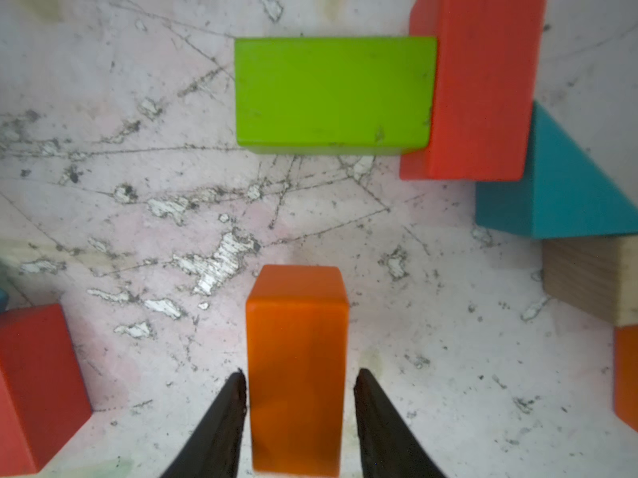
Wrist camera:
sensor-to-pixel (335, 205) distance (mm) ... 118
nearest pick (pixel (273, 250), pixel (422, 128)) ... pixel (422, 128)
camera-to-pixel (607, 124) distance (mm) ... 116
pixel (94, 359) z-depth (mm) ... 127
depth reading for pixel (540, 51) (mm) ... 110
